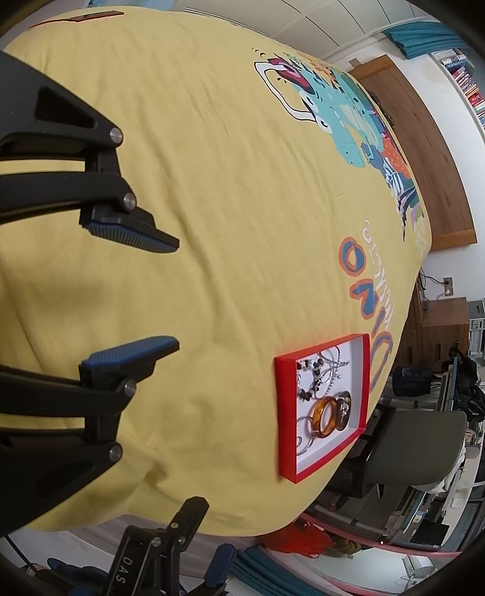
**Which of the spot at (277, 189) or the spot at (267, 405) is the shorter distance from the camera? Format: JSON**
{"answer": "spot at (267, 405)"}

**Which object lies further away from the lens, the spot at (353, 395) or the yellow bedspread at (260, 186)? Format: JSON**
{"answer": "spot at (353, 395)"}

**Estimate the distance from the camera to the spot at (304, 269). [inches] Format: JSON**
{"answer_in": 12.8}

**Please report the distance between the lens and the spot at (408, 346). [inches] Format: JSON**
{"answer_in": 55.7}

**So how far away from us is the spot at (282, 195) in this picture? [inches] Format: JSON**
{"answer_in": 12.4}

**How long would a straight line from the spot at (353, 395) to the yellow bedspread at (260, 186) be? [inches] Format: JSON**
{"answer_in": 16.0}

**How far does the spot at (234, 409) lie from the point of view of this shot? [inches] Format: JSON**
{"answer_in": 9.2}

